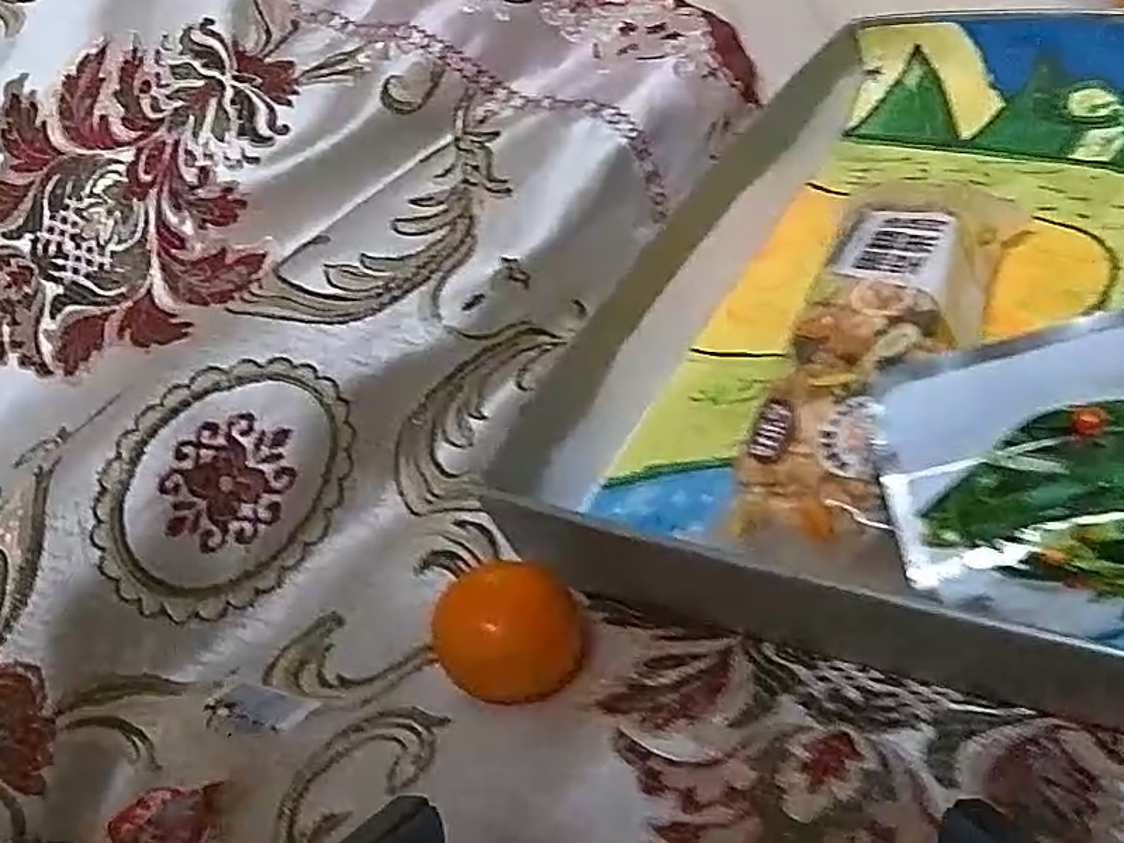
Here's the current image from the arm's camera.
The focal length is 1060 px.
Q: If the camera were level and pointing due north, would the metal tray located at x=819, y=631 be toward the west or east?
A: East.
Q: Suppose I mirror this picture across its horizontal axis. Would the metal tray located at x=819, y=631 then appear on the right or left?
A: Right.
